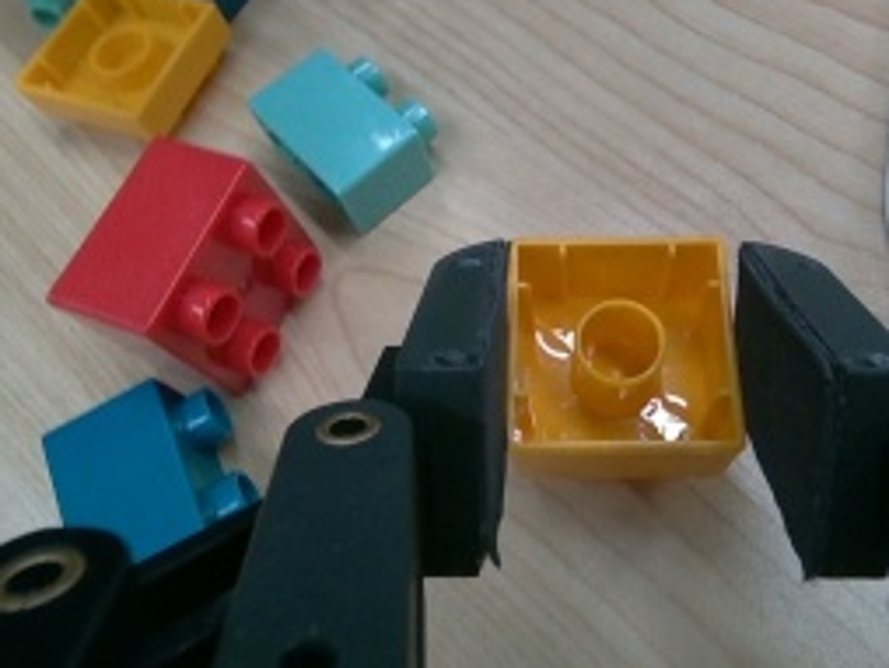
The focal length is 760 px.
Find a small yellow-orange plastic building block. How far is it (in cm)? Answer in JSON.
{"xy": [628, 407], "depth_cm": 9.4}
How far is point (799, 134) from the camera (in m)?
0.15
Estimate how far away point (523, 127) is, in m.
0.16
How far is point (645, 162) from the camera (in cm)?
15.1
